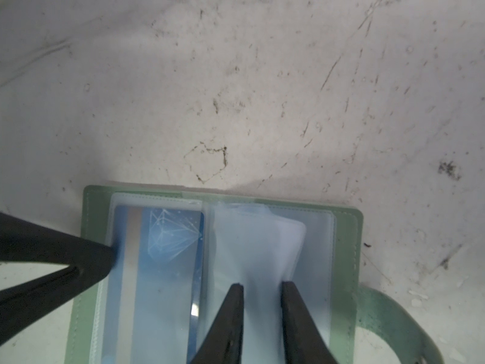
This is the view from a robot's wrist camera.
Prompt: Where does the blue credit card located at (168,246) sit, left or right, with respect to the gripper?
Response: left

